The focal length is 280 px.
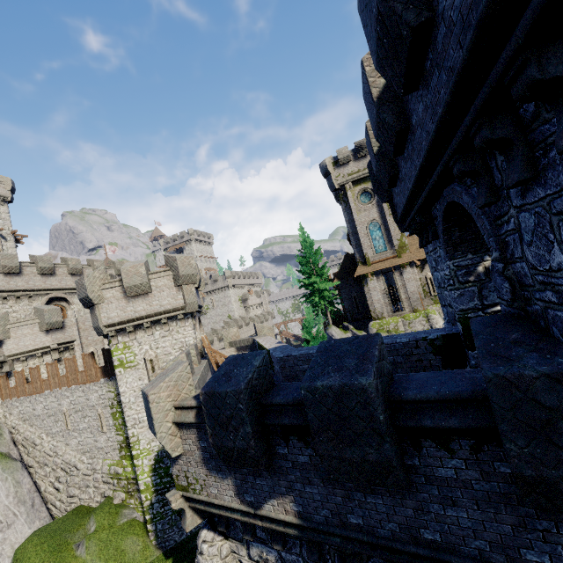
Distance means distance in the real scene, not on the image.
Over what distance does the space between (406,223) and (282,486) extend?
8.55 meters

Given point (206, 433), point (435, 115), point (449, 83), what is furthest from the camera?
point (206, 433)

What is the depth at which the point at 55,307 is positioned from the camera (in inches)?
977

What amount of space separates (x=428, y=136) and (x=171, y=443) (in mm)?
9276

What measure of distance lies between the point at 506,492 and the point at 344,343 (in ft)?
10.1

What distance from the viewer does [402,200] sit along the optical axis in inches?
349

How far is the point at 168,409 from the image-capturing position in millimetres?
7832

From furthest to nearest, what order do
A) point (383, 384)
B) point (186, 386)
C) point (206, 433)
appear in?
point (186, 386) → point (206, 433) → point (383, 384)

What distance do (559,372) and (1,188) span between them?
2185 inches

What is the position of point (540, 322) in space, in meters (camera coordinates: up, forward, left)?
(-0.56, 3.88, -3.57)

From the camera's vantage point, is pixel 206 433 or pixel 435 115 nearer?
pixel 435 115

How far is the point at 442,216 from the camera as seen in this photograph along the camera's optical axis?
670 centimetres

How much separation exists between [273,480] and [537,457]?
489cm

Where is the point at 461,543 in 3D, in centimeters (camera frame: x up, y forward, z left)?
(-405, 436, -278)

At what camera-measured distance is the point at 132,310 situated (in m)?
17.1

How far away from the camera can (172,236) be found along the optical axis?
79.1 metres

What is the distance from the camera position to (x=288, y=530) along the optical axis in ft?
20.3

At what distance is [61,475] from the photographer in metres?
20.8

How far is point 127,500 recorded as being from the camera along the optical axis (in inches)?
739

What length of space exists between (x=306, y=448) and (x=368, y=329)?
94.2ft

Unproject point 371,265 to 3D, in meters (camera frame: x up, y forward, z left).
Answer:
(1.90, 32.81, -10.51)

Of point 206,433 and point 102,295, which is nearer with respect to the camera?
point 206,433

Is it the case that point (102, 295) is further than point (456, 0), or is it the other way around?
point (102, 295)
